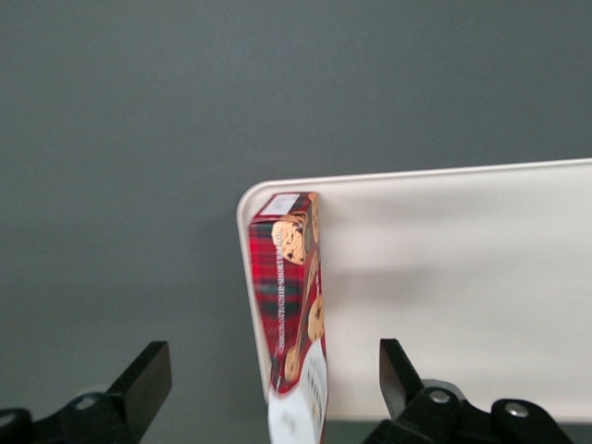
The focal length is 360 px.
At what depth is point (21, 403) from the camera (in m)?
0.317

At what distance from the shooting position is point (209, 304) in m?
0.278

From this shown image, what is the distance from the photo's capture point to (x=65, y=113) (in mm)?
240

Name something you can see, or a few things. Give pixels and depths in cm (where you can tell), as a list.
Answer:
- tray [462, 278]
- box [288, 296]: 15.1 cm

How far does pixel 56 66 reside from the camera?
23.0 cm

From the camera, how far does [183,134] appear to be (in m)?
0.237

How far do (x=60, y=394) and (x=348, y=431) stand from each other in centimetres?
25.1

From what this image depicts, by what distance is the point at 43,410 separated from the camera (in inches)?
12.50

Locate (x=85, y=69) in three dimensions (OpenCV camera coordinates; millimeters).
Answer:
(-137, -101, 230)

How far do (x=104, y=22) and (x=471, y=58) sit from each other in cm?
22.2

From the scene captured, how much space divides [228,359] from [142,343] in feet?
0.236

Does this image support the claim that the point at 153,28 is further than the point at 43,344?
No

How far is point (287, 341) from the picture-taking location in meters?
0.154

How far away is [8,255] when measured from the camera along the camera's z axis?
276 millimetres

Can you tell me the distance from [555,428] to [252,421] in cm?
26.8

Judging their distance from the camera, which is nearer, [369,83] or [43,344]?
[369,83]

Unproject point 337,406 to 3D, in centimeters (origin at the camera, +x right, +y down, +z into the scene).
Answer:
(3.1, 14.6, 29.0)
